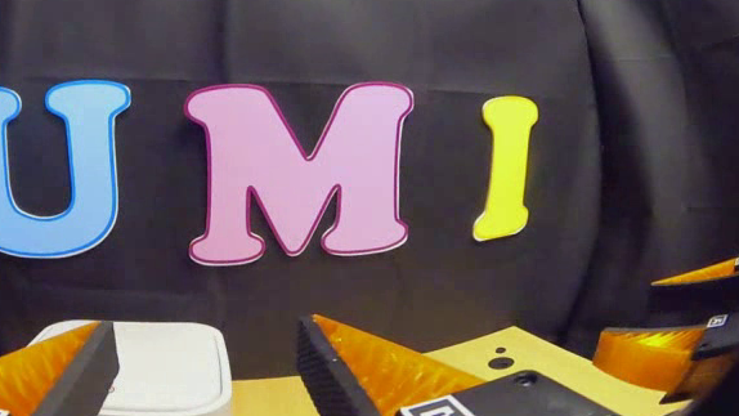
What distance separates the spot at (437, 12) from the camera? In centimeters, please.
That's 62.3 centimeters.

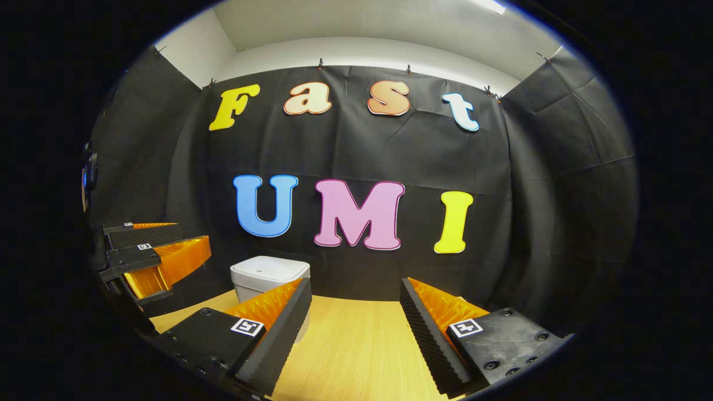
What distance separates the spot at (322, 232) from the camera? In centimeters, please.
That's 66.8 centimeters.

